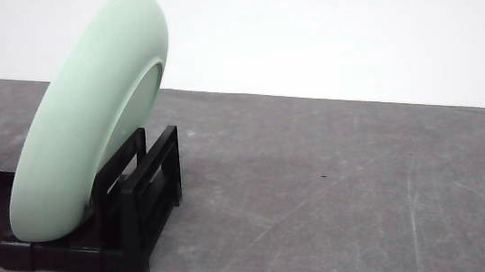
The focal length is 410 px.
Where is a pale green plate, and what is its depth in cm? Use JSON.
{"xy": [99, 98], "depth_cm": 23.0}
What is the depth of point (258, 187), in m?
0.43
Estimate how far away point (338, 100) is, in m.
0.71
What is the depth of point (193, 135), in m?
0.54
